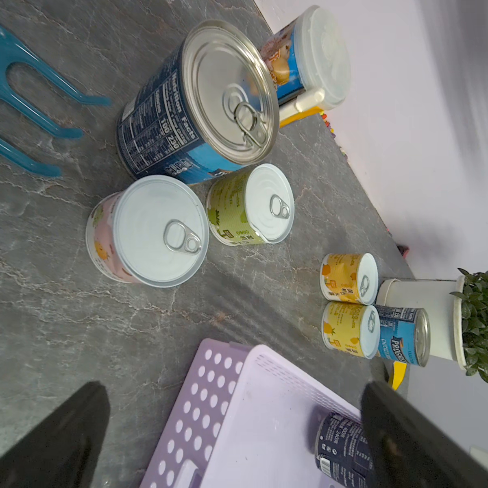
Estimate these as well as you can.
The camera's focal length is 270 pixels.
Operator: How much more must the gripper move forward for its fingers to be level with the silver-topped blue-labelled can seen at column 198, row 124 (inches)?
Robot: 4.3 in
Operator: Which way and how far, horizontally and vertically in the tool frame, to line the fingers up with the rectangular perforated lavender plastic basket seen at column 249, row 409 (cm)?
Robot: 2.3 cm right / 22.7 cm down
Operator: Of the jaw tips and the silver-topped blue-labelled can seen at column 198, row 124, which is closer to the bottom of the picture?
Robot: the jaw tips
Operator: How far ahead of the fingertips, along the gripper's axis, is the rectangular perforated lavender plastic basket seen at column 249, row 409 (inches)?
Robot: 5.7 in
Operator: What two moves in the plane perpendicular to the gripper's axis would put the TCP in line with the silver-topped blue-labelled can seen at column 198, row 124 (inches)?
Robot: 0.7 in left / 2.8 in up
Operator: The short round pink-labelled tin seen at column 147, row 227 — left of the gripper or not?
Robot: yep
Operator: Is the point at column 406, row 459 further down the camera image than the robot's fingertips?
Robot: yep
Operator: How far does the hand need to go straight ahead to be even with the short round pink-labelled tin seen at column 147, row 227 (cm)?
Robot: 10.9 cm
